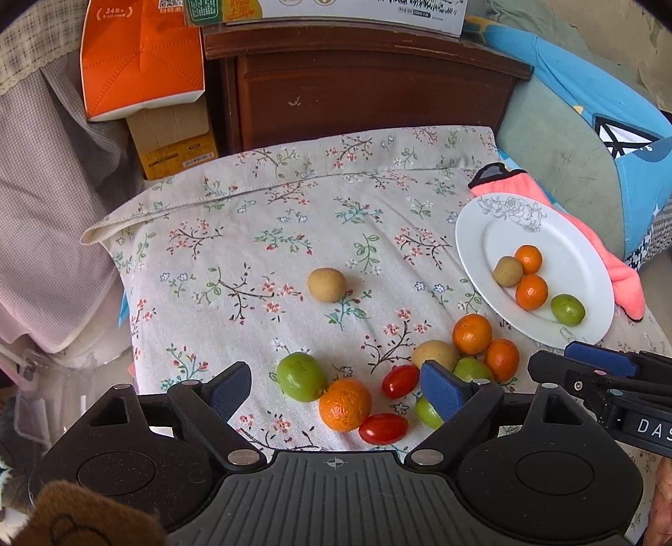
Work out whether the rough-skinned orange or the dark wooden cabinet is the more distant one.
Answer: the dark wooden cabinet
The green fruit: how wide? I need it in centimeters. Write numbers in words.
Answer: three centimetres
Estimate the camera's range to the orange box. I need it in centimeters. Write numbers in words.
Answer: twenty-six centimetres
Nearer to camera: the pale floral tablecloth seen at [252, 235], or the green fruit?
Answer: the green fruit
